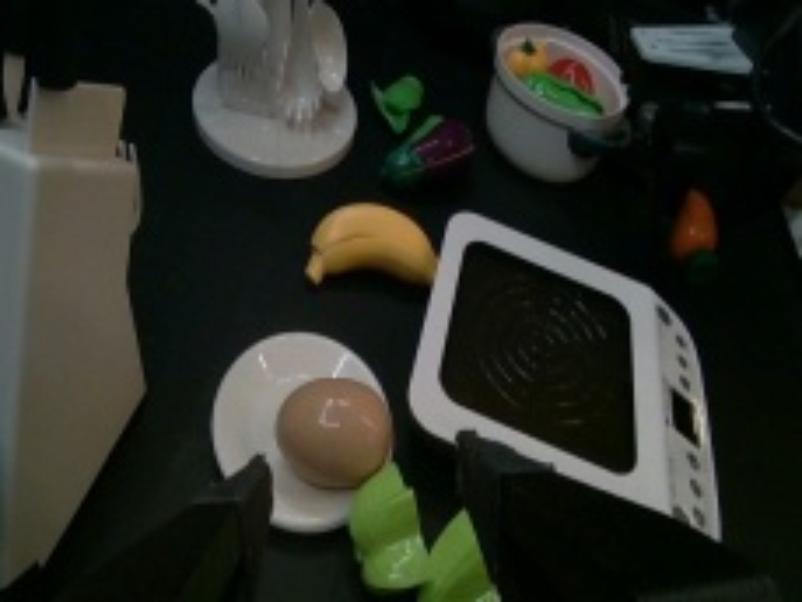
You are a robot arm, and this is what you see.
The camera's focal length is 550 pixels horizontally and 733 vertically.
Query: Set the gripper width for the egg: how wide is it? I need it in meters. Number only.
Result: 0.052
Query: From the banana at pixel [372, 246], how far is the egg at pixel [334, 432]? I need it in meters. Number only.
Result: 0.114
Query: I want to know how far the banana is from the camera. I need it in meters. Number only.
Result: 0.330
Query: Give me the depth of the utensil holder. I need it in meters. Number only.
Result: 0.375
